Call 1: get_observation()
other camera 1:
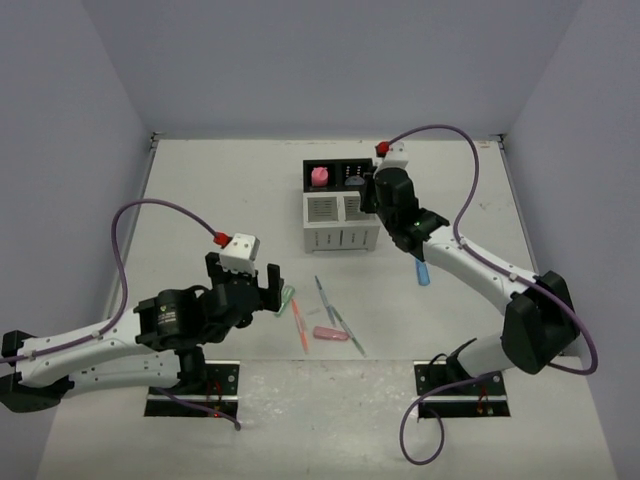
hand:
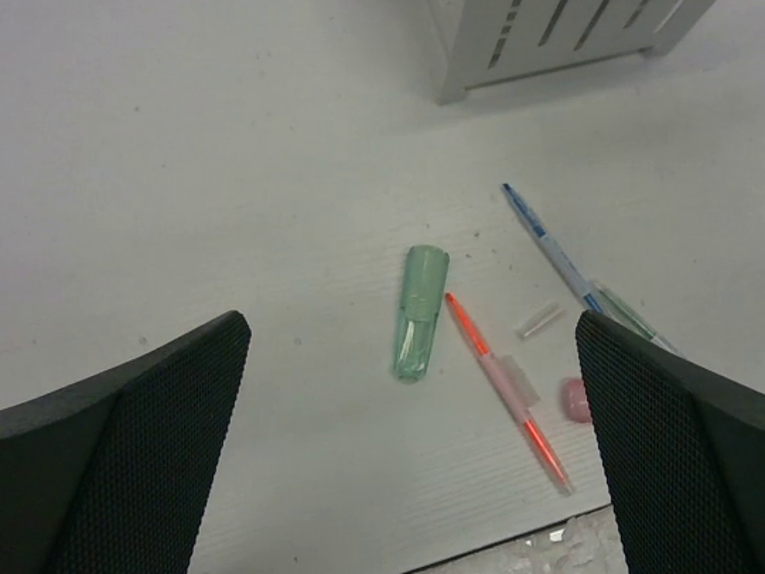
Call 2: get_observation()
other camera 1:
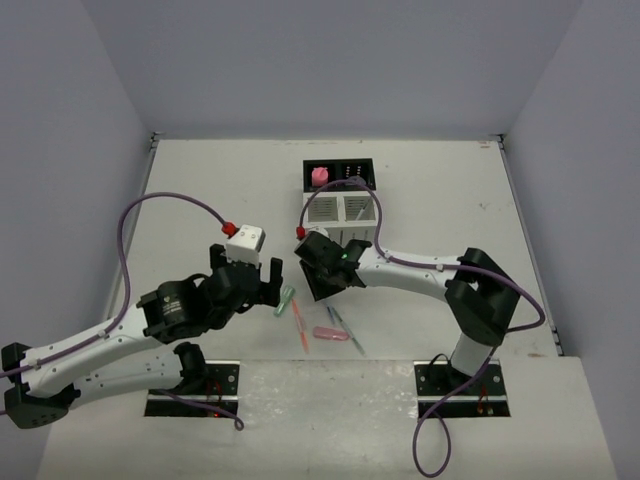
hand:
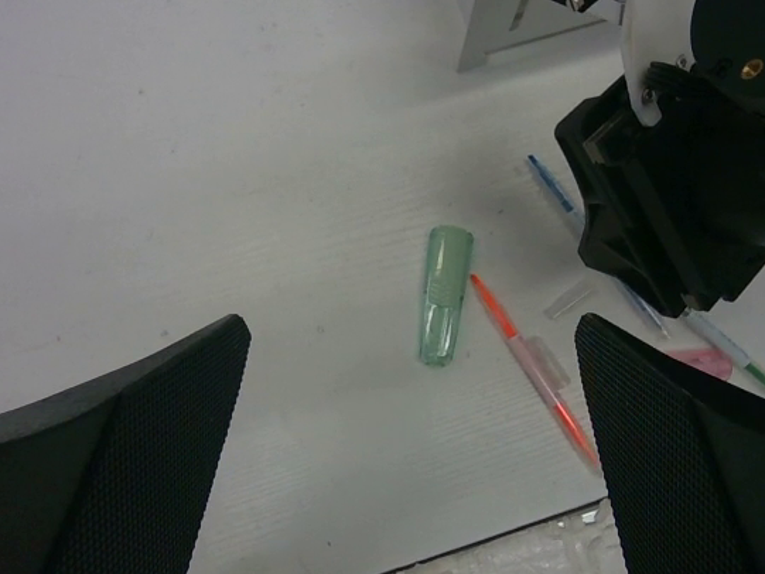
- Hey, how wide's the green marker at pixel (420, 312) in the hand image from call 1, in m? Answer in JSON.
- {"result_m": 0.025}
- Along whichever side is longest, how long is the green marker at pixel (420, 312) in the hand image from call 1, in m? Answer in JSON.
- {"result_m": 0.085}
